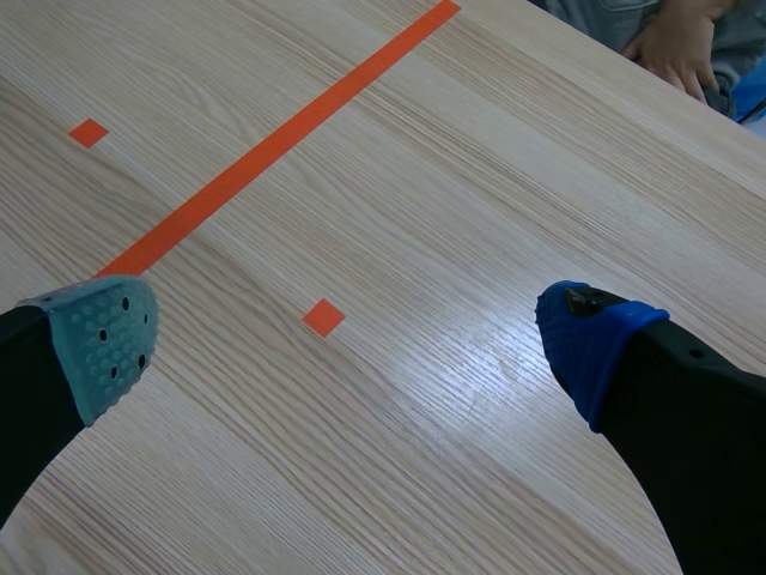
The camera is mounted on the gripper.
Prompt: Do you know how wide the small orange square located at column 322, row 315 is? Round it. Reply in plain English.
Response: The small orange square located at column 322, row 315 measures 0.02 metres across.

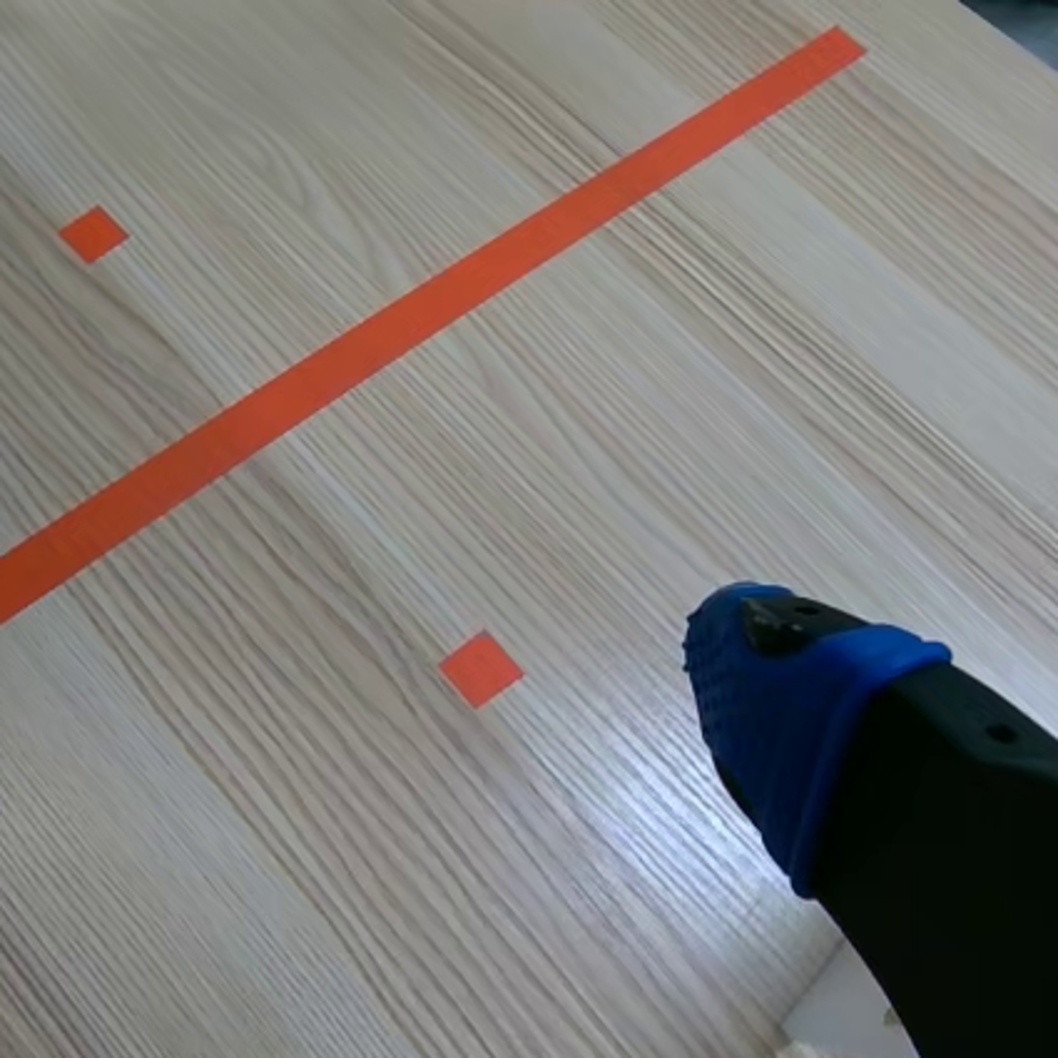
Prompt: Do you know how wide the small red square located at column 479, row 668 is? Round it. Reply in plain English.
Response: The small red square located at column 479, row 668 measures 0.02 metres across.

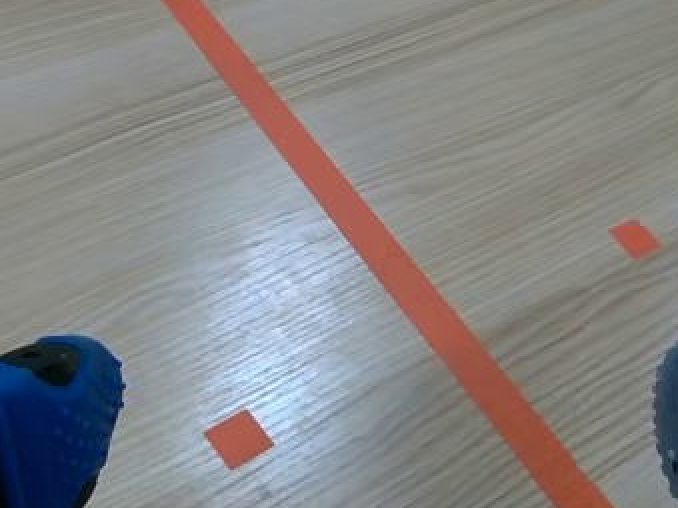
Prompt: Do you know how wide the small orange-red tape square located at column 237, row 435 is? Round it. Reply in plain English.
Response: The small orange-red tape square located at column 237, row 435 measures 0.02 metres across.

